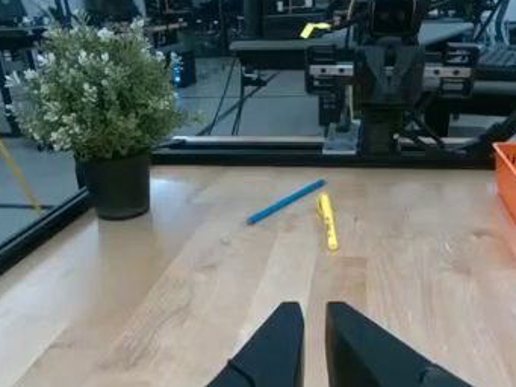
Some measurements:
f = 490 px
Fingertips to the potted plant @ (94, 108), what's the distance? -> approximately 44.0 centimetres
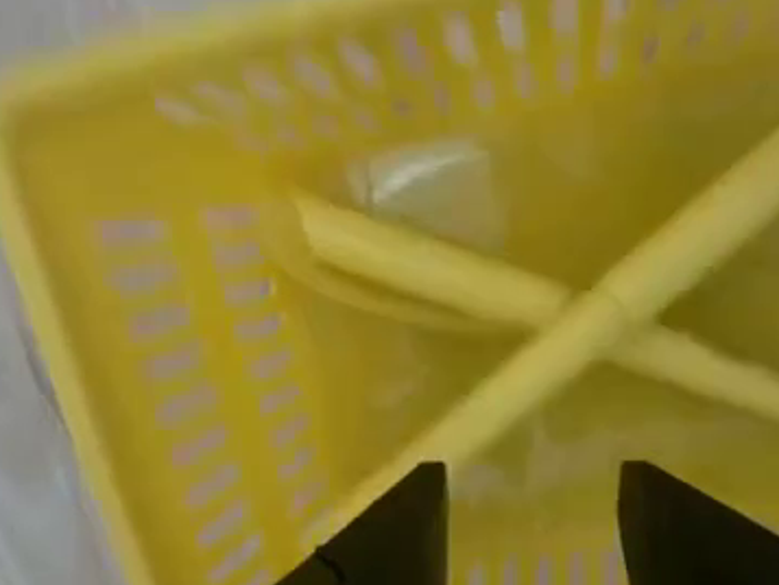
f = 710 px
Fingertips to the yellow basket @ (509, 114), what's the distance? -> approximately 7.5 centimetres
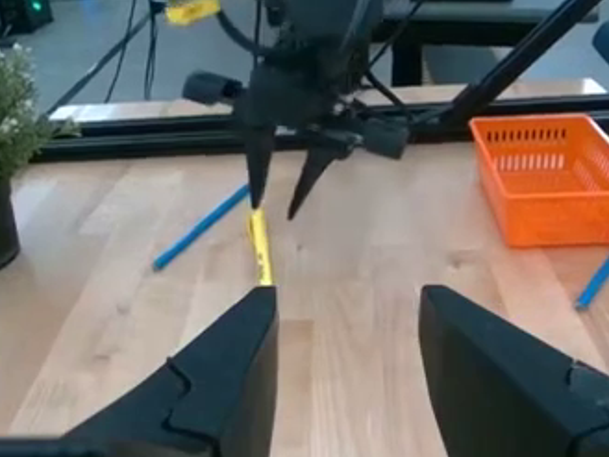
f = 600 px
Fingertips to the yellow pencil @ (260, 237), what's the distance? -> approximately 41.7 centimetres
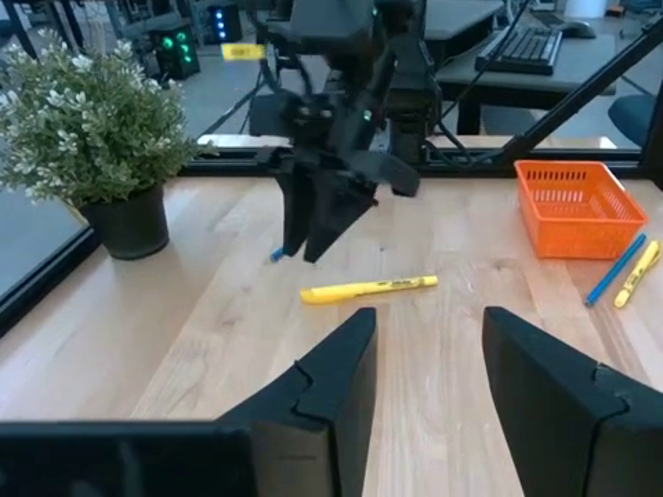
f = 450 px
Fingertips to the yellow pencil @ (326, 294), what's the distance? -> approximately 33.3 centimetres
